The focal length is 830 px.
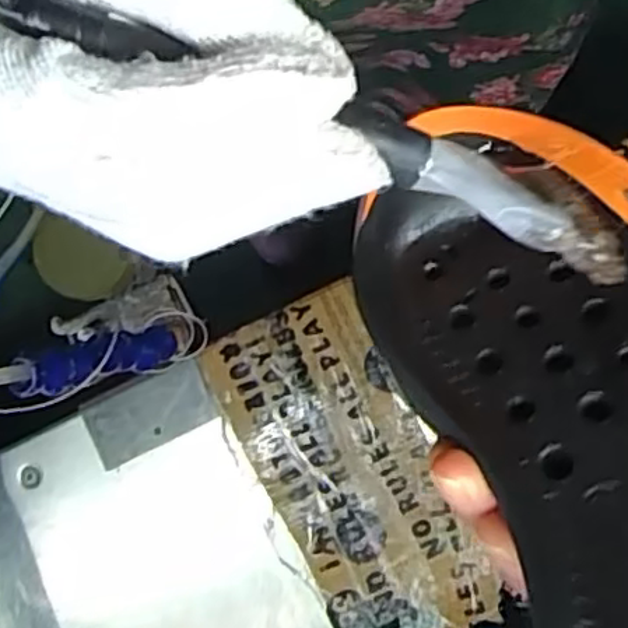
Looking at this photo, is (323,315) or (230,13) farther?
(323,315)

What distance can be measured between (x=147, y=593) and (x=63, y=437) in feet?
0.393

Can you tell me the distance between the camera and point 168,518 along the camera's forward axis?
56.8 cm

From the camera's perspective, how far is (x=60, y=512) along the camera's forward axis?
1.854ft

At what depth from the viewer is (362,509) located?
0.563m

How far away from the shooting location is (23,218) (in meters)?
0.504

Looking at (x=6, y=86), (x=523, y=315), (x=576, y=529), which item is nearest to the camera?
(x=6, y=86)

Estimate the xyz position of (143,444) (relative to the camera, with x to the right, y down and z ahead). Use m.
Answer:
(-0.116, 0.088, 0.560)

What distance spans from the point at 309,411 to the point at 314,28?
1.311ft

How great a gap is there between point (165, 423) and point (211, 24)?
0.409 m

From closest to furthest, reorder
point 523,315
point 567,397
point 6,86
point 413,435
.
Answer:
point 6,86
point 567,397
point 523,315
point 413,435

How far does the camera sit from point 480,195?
0.664ft

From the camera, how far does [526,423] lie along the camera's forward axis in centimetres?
21.8

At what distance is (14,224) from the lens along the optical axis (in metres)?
0.504

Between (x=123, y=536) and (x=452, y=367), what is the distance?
39.8cm

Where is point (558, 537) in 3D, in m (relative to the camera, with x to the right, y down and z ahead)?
(0.055, 0.050, 0.196)

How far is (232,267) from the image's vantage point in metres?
1.288

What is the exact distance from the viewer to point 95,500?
0.564 meters

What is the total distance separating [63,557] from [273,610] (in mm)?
146

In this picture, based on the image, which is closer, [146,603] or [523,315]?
[523,315]

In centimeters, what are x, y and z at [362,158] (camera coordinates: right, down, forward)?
(1.1, -3.5, 18.3)

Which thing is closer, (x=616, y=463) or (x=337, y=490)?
(x=616, y=463)

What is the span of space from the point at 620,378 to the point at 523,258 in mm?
52
